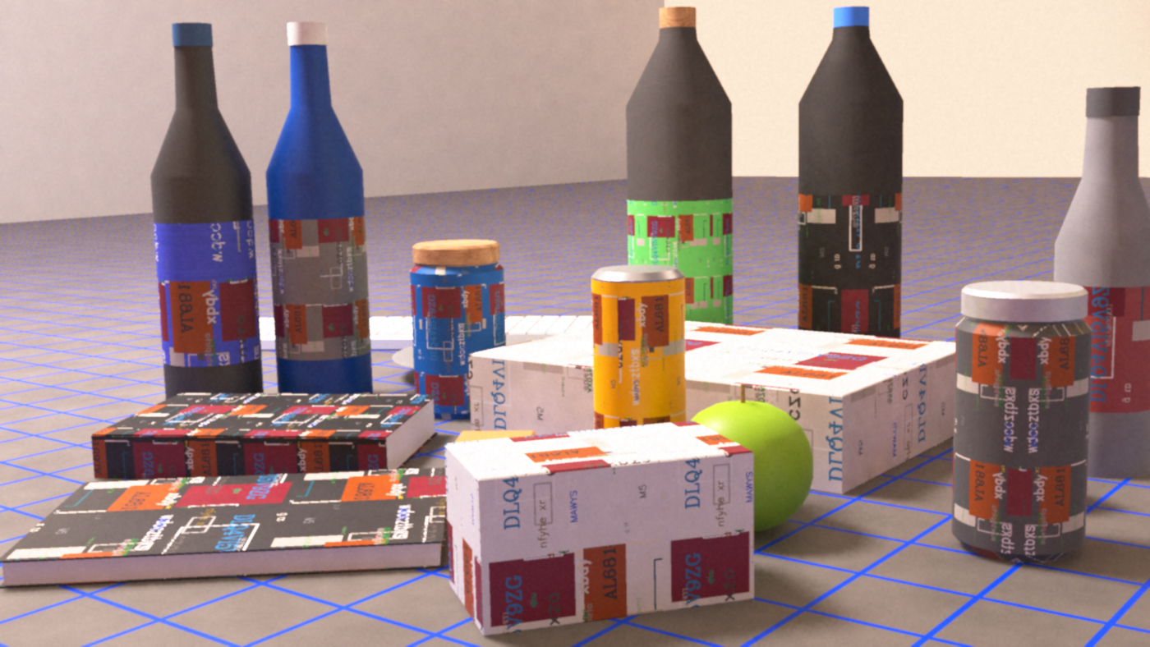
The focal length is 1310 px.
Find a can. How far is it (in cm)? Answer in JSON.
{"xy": [638, 346], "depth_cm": 72.6}
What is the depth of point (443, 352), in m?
0.972
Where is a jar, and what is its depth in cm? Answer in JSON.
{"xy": [454, 317], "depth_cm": 96.8}
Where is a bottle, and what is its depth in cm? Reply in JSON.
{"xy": [317, 236], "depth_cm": 101.1}
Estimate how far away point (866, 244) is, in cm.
109.3
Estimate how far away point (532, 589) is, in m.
0.561
